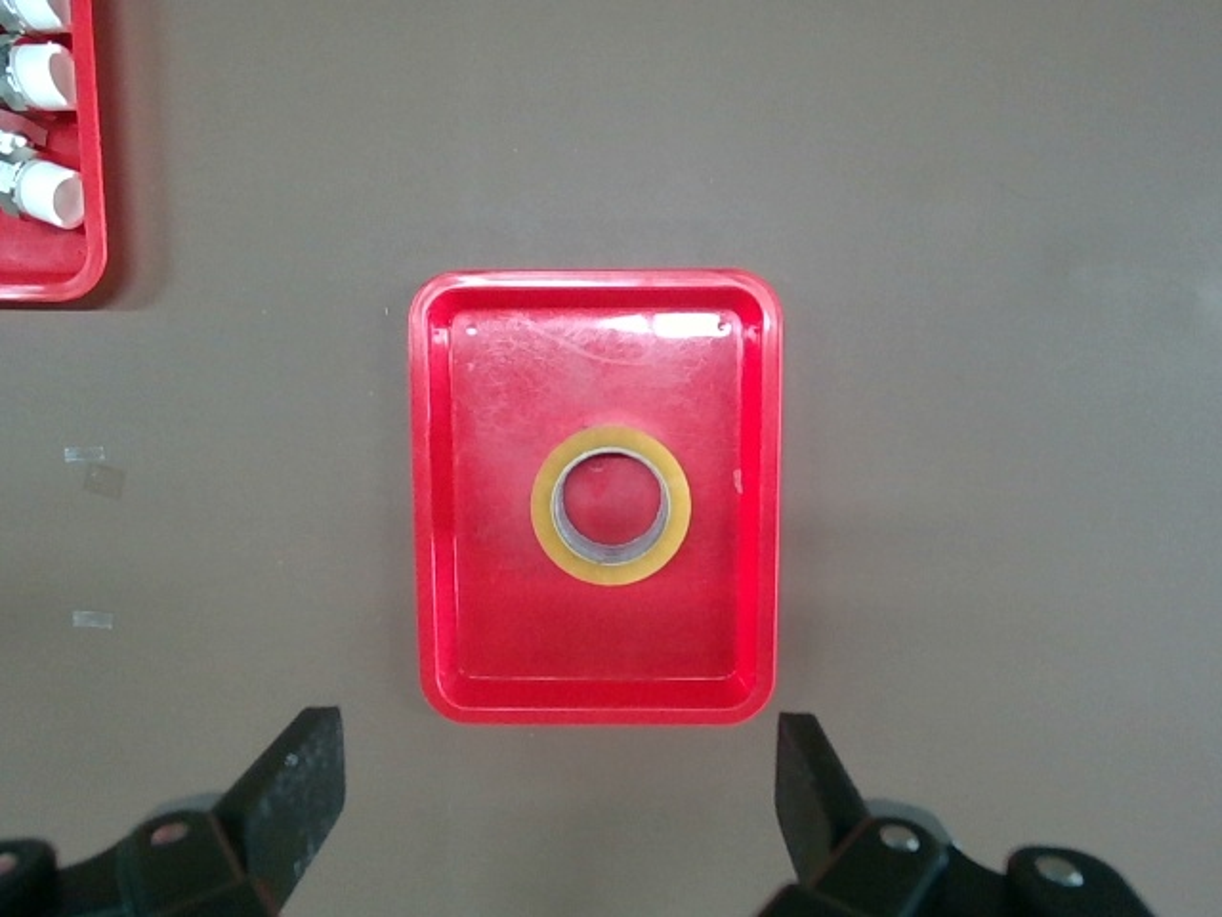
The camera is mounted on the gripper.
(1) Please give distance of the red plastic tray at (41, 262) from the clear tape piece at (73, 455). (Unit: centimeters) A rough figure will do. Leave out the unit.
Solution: 15
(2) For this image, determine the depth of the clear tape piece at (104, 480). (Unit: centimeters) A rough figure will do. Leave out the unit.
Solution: 57
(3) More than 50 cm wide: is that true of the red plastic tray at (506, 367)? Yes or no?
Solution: no
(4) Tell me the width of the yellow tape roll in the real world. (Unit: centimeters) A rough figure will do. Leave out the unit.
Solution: 11
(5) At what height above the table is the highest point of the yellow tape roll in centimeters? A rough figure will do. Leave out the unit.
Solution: 5
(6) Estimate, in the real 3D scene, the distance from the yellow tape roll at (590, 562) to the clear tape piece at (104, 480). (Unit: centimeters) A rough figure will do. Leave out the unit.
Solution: 39
